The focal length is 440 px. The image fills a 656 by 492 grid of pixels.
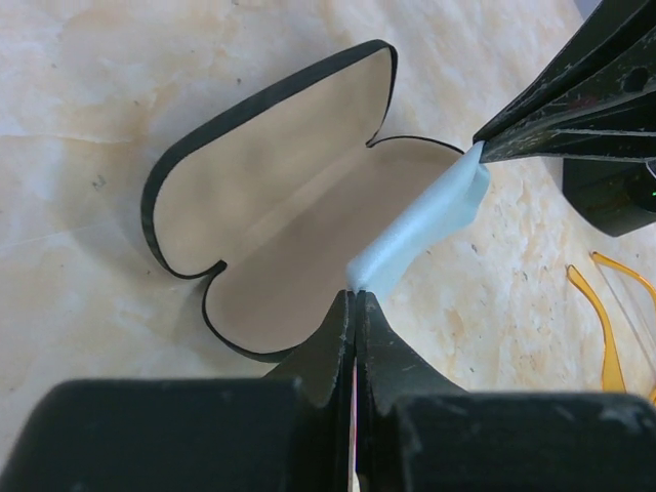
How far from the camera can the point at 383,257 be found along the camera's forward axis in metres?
0.166

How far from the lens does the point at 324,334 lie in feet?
0.342

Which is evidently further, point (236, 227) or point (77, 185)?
point (236, 227)

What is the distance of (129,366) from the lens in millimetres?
173

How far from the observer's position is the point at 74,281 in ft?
0.557

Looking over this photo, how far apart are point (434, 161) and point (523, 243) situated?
128mm

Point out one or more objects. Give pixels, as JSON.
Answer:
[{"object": "open black glasses case", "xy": [263, 195]}]

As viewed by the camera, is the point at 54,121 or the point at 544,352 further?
the point at 544,352

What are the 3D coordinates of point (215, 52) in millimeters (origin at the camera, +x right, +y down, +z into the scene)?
(-56, -97, 224)

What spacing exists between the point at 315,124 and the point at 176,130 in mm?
64

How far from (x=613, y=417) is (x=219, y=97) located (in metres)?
0.220

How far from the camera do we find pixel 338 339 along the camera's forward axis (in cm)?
10.0

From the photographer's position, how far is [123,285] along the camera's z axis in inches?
7.01

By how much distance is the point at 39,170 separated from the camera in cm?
17.2

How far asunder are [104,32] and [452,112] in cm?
22.4

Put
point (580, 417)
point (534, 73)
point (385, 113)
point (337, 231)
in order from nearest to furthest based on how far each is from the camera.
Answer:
point (580, 417), point (337, 231), point (385, 113), point (534, 73)

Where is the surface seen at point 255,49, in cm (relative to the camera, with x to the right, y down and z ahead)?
(-3.8, -10.4, 23.7)

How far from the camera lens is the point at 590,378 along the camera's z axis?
336 millimetres
